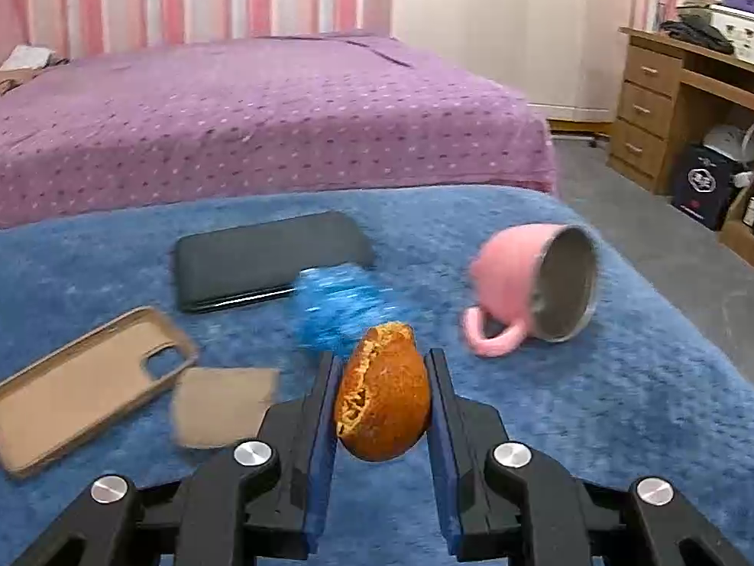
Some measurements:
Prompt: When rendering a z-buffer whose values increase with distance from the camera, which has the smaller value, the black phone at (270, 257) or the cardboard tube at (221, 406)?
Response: the cardboard tube

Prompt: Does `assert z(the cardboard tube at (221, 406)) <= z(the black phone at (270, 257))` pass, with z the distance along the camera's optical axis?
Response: yes

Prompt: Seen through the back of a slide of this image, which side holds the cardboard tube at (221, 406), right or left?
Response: right

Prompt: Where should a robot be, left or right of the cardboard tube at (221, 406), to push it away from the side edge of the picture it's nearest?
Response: left

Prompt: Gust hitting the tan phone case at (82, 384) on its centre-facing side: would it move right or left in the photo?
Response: left

